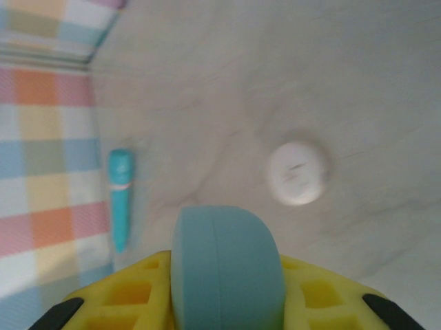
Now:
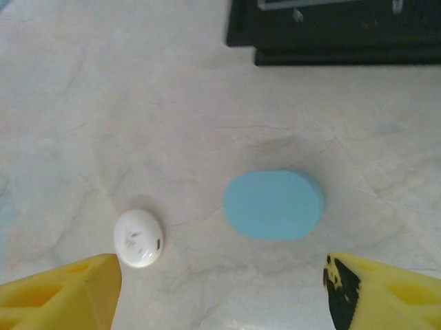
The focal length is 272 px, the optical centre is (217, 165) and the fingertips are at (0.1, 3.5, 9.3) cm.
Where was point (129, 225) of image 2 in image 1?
[289, 158]
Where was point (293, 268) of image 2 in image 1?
out of view
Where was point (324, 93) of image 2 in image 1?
out of view
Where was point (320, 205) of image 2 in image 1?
out of view
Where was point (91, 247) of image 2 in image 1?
[236, 189]
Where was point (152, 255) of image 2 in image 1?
[316, 189]
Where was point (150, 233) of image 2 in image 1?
[312, 166]
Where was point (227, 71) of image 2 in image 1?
out of view
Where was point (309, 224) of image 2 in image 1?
out of view
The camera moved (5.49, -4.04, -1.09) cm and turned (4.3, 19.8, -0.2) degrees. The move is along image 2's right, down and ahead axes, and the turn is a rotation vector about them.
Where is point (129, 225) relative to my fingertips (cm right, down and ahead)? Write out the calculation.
Same point in image 1: (289, 158)
Lens distortion: small
Without the rotation = (289, 158) rotated by (-4.3, -19.8, 0.2) degrees = (193, 179)
Shift in x = 193 − 129 = 64 px
Pixels from centre = 193 − 217 = -24 px
Depth = (focal length × move right − pixels from centre × move ahead) ÷ shift = (272 × 5.49 − (-24) × (-1.09)) ÷ 64 = (1493.28 − 26.16) ÷ 64 = 1467.12 ÷ 64 = 22.9 cm
Right of the camera = (x − centre x) × depth ÷ focal length = (129 − 217) × 22.9 ÷ 272 = -7.4 cm
Down from the camera = (y − centre y) × depth ÷ focal length = (225 − 165) × 22.9 ÷ 272 = 5.1 cm
Offset = (right, down, depth) − fingertips = (-7.4, 5.1, 22.9) − (0.1, 3.5, 9.3) = (-7.5, 1.6, 13.6) cm
If I closed now, would that point be between the fingertips? no
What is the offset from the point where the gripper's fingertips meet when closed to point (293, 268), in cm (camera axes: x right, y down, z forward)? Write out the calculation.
Same point in image 1: out of view, so can't triangulate
Depth ≈ 17.5 cm
Right of the camera = (x − centre x) × depth ÷ focal length = (293 − 217) × 17.5 ÷ 272 = 4.9 cm
Down from the camera = (y − centre y) × depth ÷ focal length = (268 − 165) × 17.5 ÷ 272 = 6.6 cm
Offset = (right, down, depth) − fingertips = (4.9, 6.6, 17.5) − (0.1, 3.5, 9.3) = (4.8, 3.1, 8.2) cm
If I closed now, would that point be between the fingertips? no
